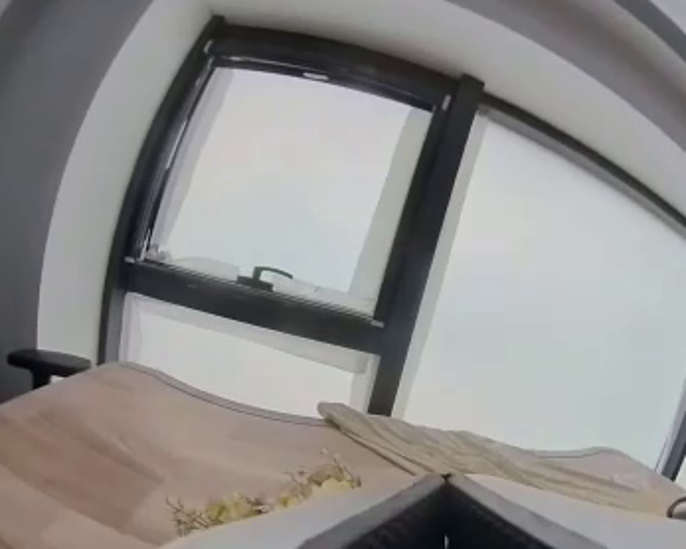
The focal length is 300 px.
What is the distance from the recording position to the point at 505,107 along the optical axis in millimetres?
905

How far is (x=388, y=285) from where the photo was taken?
0.868m

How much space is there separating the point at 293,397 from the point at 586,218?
50.26 inches

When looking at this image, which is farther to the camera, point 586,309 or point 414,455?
point 586,309

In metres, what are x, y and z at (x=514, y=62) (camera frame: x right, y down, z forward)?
(0.451, -0.664, 0.719)

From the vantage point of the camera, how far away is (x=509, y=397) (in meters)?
0.905

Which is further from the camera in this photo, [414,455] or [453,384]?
[453,384]

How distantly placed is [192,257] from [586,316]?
144.6cm

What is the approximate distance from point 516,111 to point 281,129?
0.803 m

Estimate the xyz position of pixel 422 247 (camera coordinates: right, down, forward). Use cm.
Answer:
(22.4, -8.2, 85.3)

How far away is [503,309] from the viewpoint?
3.034 feet

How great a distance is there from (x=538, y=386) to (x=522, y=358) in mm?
143

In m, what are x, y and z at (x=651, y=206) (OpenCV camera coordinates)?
(1.285, -0.377, 0.856)

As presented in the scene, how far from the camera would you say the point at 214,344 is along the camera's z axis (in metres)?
0.965

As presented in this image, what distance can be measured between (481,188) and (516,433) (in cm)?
94.1

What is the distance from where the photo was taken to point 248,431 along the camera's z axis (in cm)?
47.8

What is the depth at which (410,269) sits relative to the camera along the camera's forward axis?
2.794ft

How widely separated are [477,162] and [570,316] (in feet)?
2.246

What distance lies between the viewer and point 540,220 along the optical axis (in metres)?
0.933

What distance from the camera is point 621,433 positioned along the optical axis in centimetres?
84.6
